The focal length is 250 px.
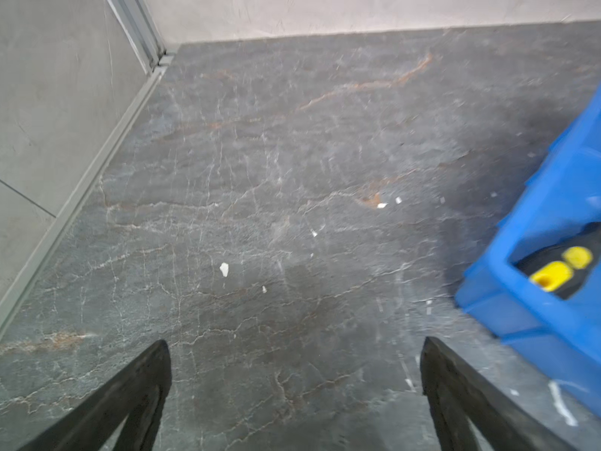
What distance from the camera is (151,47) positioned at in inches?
15.13

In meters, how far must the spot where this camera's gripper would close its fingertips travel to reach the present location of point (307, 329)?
0.070

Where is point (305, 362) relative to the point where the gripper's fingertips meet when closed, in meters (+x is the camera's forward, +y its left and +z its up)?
(0.060, -0.006, -0.029)

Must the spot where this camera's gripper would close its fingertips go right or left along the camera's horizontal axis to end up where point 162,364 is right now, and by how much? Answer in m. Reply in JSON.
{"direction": "left", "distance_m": 0.047}

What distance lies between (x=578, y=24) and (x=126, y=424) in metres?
0.546

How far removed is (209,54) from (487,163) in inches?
14.79

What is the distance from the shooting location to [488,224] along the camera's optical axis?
0.616ft

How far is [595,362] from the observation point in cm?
9.9

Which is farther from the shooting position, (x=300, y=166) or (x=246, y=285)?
(x=300, y=166)

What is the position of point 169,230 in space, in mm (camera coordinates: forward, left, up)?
(212, 112, -4)

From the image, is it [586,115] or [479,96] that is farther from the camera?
[479,96]

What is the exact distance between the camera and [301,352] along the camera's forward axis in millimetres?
158

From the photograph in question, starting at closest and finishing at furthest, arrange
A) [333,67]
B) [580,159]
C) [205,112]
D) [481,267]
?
[481,267]
[580,159]
[205,112]
[333,67]

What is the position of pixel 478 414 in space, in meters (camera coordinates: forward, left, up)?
(0.068, -0.046, -0.046)

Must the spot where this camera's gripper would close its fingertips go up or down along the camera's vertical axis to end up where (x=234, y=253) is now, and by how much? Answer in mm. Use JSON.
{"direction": "up", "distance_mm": 28}

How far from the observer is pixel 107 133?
342 millimetres

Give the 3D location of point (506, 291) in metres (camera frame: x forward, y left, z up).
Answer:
(0.112, -0.089, -0.027)

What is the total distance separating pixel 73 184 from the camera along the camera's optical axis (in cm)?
30.1

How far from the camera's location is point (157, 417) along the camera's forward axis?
91 millimetres

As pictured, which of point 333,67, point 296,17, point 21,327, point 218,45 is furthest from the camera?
point 218,45

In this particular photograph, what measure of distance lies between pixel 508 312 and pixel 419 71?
0.266 m

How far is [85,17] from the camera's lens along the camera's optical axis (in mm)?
305

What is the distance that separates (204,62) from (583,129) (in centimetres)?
39.9

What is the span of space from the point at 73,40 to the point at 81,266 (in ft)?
0.901

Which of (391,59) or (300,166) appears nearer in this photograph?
(300,166)

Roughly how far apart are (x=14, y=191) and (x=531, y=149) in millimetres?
488

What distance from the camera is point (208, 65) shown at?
0.345 meters
